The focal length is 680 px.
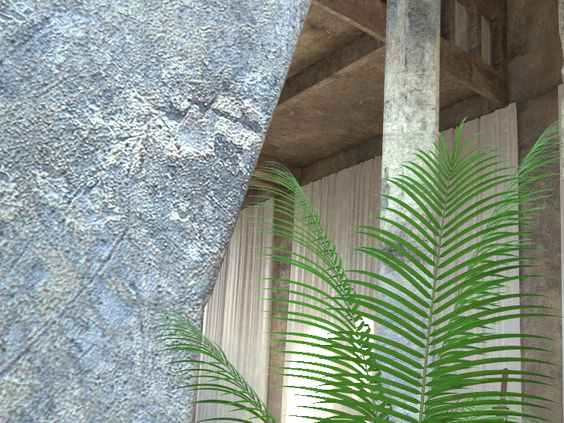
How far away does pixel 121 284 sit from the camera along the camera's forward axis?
1.26 m

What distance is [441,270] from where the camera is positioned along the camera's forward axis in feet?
50.5

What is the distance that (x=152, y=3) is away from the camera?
1.44 metres

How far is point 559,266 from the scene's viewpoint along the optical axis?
13183 millimetres

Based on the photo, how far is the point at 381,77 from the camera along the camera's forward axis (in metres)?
15.6

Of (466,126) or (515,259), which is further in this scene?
(466,126)

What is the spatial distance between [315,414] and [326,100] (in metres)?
8.06

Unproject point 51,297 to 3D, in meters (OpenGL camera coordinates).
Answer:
(-0.40, -0.15, -1.18)

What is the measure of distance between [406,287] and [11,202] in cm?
291

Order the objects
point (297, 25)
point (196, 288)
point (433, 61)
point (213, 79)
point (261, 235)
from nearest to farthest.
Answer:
point (196, 288) < point (213, 79) < point (297, 25) < point (433, 61) < point (261, 235)

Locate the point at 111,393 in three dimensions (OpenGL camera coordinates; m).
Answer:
(-0.31, -0.33, -1.20)

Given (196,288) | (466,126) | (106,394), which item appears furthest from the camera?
(466,126)

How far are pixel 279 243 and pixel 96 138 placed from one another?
1981 centimetres

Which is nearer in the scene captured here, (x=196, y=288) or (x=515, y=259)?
(x=515, y=259)

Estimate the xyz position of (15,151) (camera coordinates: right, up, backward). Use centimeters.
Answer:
(-46, 10, -120)

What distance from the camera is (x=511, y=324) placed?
13528 mm

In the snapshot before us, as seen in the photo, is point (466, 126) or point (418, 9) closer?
point (418, 9)

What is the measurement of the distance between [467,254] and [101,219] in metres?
14.3

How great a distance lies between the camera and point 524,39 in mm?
15370

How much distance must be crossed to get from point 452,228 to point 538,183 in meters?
14.4

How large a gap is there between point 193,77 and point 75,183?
365mm

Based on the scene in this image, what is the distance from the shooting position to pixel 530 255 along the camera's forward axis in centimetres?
1378

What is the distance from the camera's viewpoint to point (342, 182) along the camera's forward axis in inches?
749
